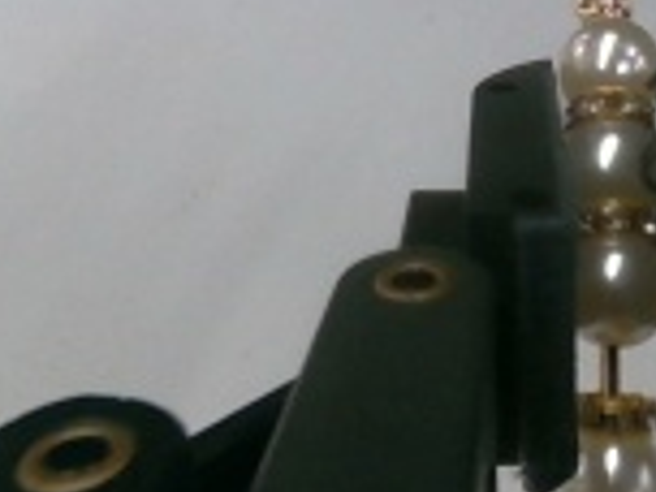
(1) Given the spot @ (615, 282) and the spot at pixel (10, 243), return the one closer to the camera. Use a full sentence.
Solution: The spot @ (615, 282) and the spot at pixel (10, 243) differ in depth, and the closer of them is the spot @ (615, 282).
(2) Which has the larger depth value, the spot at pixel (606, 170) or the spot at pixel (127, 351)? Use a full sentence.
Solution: Of the spot at pixel (606, 170) and the spot at pixel (127, 351), the camera is farther from the spot at pixel (127, 351).
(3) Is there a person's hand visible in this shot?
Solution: No, no hand visible.
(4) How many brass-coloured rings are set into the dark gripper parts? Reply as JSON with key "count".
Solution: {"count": 2}
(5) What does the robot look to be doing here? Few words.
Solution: Reaching for or gripping a pearl-beaded item
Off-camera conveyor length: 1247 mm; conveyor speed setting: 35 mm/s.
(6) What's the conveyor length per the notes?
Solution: 1247 mm
